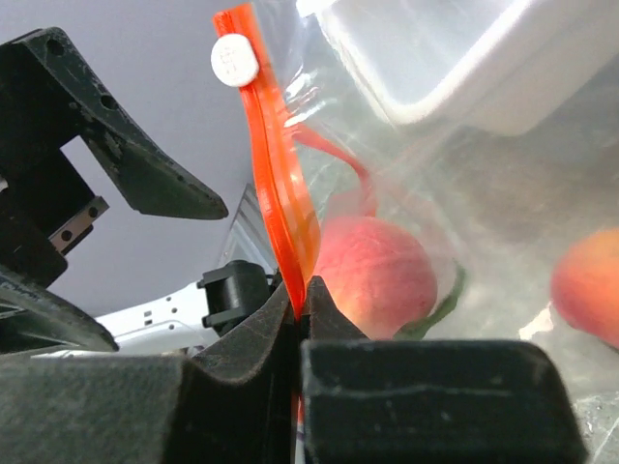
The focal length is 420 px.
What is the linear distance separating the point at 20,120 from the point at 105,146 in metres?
0.037

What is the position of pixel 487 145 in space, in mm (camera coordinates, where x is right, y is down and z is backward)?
(166, -80, -384)

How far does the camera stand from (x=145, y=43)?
56.6 centimetres

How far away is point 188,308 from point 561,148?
38.7 centimetres

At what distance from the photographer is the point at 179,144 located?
66.0 cm

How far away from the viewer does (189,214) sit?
0.219 m

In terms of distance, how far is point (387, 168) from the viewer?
0.421m

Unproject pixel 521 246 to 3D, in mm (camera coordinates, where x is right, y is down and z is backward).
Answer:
(179, 13, -347)

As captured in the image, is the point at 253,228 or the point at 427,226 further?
the point at 253,228

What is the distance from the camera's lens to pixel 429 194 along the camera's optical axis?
1.395 feet

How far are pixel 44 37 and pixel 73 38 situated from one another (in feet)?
1.321

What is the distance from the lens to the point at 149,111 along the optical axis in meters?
0.612

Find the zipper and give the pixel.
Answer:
[276,193]

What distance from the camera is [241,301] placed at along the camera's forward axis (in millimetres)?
452

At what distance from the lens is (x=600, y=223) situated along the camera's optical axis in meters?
0.301

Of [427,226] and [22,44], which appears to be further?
[427,226]

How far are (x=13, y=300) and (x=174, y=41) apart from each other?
1.712ft

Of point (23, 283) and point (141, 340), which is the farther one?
point (141, 340)
